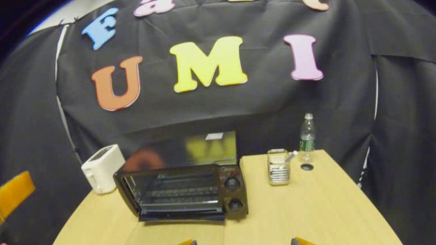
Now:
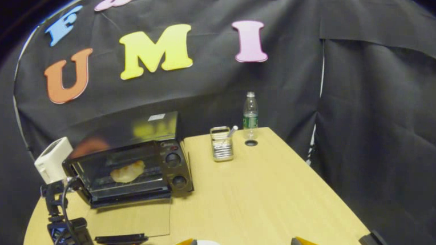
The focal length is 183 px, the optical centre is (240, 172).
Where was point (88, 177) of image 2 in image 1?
[139, 190]
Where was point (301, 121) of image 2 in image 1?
[355, 144]
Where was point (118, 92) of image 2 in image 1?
[172, 104]
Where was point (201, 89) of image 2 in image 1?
[258, 107]
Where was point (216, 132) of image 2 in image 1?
[272, 154]
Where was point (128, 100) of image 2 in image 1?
[183, 114]
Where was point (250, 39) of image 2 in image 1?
[304, 55]
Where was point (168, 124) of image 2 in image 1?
[226, 145]
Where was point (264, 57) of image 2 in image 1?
[320, 75]
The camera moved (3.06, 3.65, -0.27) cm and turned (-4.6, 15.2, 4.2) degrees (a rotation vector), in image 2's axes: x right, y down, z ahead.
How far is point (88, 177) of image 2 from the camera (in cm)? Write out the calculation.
Match in image 1: (139, 190)
Lens distortion: too large to triangulate
Depth ≈ 38.7 cm
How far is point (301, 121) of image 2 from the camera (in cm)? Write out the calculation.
Match in image 1: (355, 144)
Lens distortion: too large to triangulate
Depth ≈ 102.4 cm
